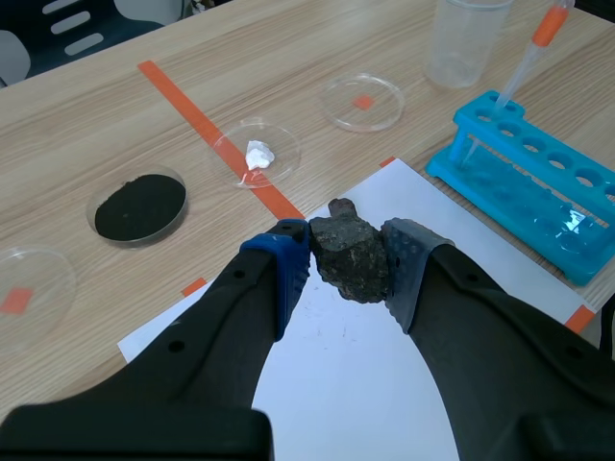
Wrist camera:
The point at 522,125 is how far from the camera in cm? 29.7 cm, roughly.
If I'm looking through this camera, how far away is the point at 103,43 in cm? Roughly 105.6 cm from the viewpoint.
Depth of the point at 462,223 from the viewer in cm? The depth is 33.2 cm.
